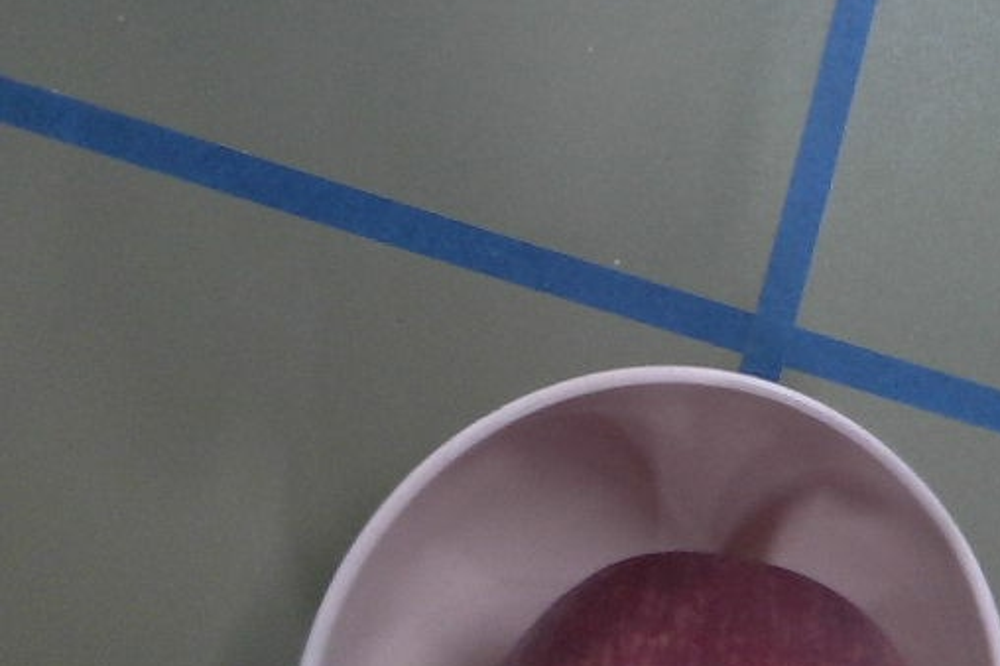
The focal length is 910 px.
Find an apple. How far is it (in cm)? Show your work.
Position in the image: (672, 637)
Opposite edges: (522, 638), (886, 638)
Size in the image = 886 - 522 = 364 px
True size: about 6.4 cm
Depth = focal length * true size / size in the image = 910 * 6.4 / 364 = 16.0 cm
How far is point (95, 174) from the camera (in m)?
0.203
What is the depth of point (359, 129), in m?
0.211
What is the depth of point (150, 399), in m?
0.200
